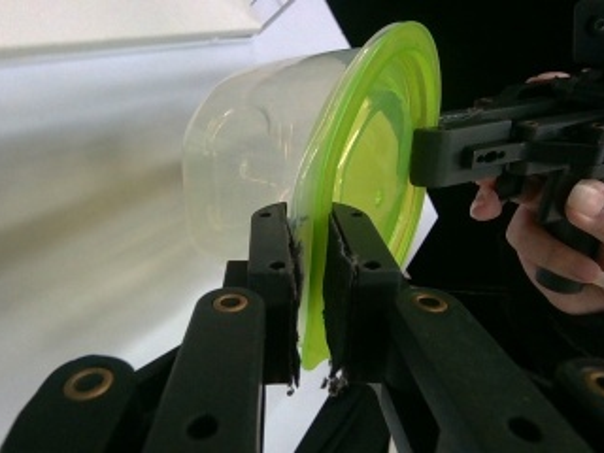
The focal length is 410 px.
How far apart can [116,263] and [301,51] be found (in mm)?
292

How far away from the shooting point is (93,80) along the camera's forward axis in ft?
0.698

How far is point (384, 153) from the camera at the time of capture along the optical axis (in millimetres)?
164

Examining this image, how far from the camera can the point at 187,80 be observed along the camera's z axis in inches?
10.56

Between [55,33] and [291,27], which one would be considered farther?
[291,27]

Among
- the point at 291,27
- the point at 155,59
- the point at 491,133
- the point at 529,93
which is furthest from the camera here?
the point at 291,27

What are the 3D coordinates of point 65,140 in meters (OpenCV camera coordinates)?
(-0.116, -0.042, 0.190)

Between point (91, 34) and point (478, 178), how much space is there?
20.4 centimetres

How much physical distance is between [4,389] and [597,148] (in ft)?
0.783

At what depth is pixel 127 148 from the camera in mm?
216

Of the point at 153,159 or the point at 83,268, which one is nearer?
the point at 83,268

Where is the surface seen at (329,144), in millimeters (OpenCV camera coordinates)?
(7, -21, 106)

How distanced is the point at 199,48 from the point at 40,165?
6.08 inches

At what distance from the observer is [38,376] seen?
15.2 cm

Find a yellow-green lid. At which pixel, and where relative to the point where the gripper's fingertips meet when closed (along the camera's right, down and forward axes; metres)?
[378,142], offset (0.029, -0.039, 0.048)

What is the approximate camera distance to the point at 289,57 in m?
0.377

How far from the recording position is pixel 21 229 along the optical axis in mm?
164

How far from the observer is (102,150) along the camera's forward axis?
0.671ft
